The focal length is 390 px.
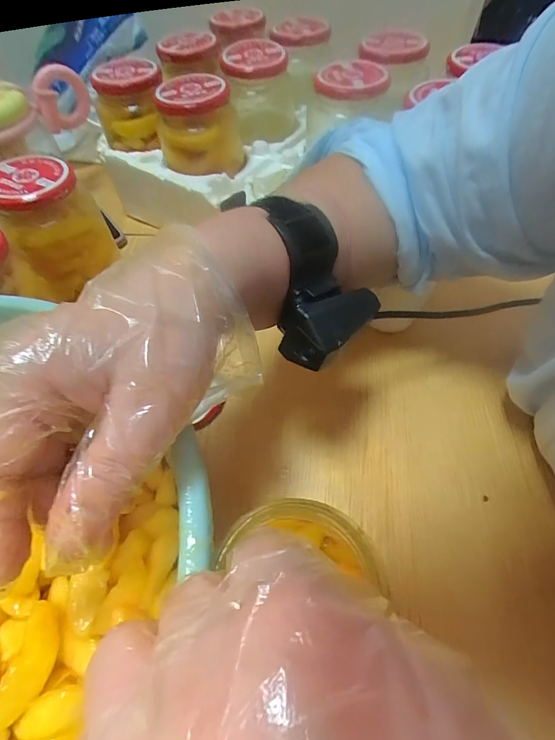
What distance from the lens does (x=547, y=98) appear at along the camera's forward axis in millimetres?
183

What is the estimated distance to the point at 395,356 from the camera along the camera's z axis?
1.139 ft

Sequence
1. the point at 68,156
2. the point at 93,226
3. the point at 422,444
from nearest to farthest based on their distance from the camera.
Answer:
1. the point at 422,444
2. the point at 93,226
3. the point at 68,156

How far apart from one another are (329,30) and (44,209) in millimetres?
381

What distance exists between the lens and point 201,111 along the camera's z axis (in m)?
0.358

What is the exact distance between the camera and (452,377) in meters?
0.342

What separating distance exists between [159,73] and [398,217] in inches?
13.05

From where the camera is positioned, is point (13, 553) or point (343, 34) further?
point (343, 34)

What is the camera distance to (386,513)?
0.917 ft

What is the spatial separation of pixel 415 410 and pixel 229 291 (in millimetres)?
208

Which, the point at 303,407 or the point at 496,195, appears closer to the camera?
the point at 496,195

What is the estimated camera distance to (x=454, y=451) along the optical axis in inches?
11.76

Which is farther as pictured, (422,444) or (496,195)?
(422,444)

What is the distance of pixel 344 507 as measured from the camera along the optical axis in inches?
11.18

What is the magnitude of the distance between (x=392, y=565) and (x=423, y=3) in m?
0.583

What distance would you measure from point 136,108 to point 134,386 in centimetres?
40.0

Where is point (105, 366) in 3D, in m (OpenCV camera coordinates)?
(-0.061, -0.001, 0.139)

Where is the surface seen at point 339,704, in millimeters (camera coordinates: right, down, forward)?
(12, 66, 78)

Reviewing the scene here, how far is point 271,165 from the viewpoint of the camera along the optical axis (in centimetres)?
41.3

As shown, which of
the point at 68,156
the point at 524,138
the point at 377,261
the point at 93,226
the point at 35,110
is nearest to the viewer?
the point at 524,138

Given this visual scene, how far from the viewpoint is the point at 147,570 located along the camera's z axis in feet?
0.662

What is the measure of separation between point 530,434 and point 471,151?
0.687 ft

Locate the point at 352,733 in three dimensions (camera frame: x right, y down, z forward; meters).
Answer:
(0.014, 0.067, 0.072)
